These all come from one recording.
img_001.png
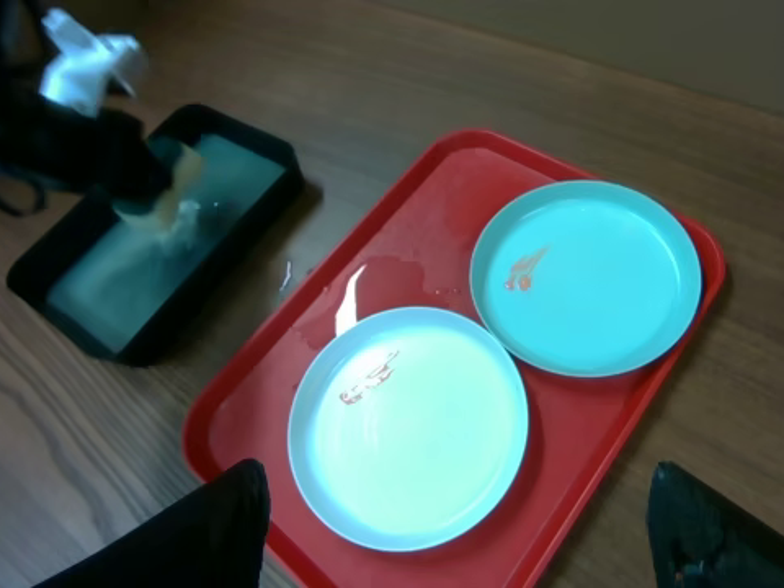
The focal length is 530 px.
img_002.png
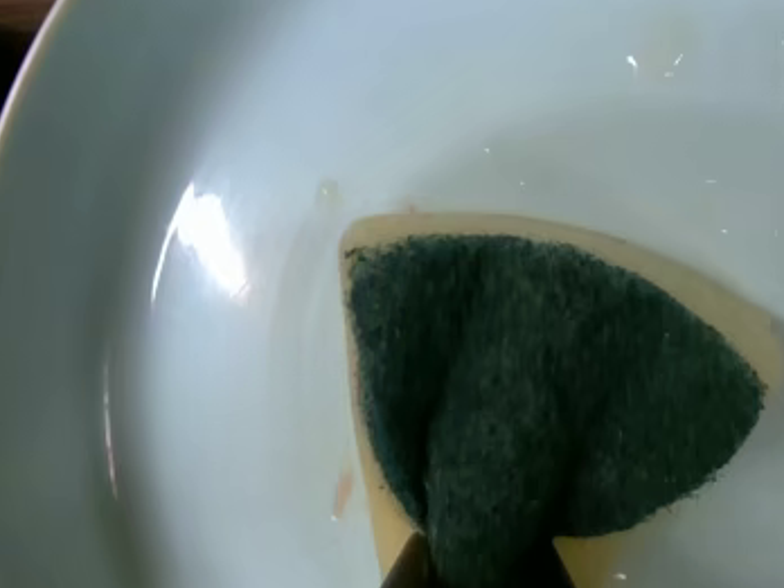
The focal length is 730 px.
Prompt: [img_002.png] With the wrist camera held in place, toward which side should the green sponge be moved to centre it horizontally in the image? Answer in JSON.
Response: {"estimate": "left"}

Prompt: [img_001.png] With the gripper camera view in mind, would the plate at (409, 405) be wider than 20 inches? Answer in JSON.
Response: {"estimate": false}

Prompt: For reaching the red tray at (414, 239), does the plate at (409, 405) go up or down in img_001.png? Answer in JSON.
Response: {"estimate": "up"}

